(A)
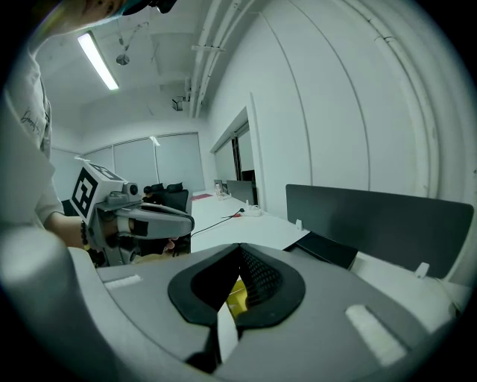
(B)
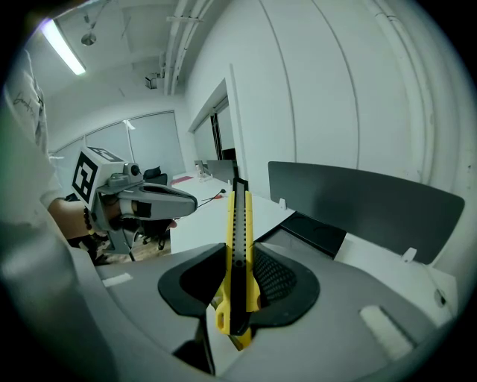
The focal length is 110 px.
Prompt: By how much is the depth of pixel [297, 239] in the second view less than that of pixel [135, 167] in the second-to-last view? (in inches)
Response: 78.2 inches.

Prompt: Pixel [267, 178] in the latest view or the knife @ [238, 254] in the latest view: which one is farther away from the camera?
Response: Pixel [267, 178] in the latest view.

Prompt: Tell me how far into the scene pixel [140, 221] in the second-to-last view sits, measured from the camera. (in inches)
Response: 4.3 inches.

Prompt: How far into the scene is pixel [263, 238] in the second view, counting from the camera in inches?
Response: 13.3 inches.

